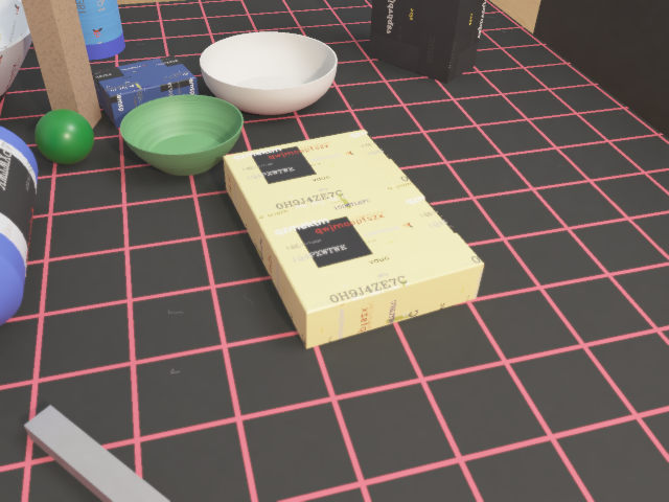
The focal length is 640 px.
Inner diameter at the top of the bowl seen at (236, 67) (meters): 0.11 meters
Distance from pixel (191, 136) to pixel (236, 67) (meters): 0.12 meters
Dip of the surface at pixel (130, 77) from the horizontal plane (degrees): 0°
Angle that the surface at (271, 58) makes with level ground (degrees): 51°
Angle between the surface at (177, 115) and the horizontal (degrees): 57°
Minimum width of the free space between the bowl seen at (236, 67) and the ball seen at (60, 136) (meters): 0.10 meters
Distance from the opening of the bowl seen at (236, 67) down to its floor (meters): 0.03 meters
